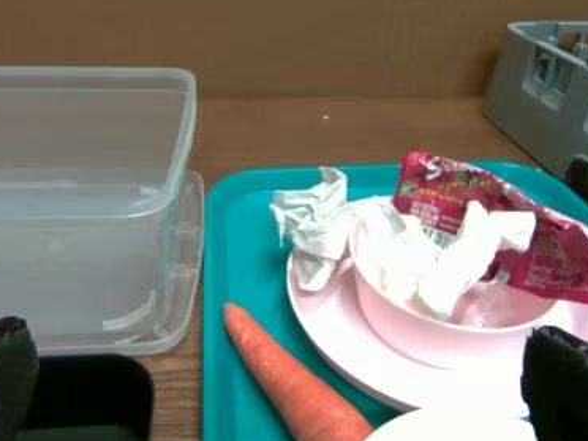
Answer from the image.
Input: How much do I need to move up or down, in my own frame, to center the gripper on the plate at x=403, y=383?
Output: down: 138 mm
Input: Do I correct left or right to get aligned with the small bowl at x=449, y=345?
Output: right
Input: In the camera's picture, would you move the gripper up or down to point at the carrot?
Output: down
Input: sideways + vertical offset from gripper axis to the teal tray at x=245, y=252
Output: left: 25 mm and down: 146 mm
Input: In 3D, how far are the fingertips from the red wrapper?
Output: 226 mm
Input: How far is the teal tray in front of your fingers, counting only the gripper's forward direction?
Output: 232 mm
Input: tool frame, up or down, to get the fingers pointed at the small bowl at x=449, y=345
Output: down
